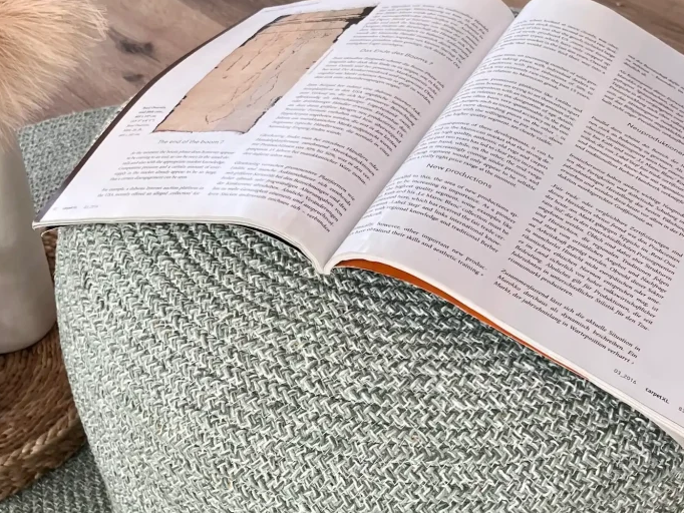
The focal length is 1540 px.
I need the length of the magazine page at (288, 115).
~32.8 cm.
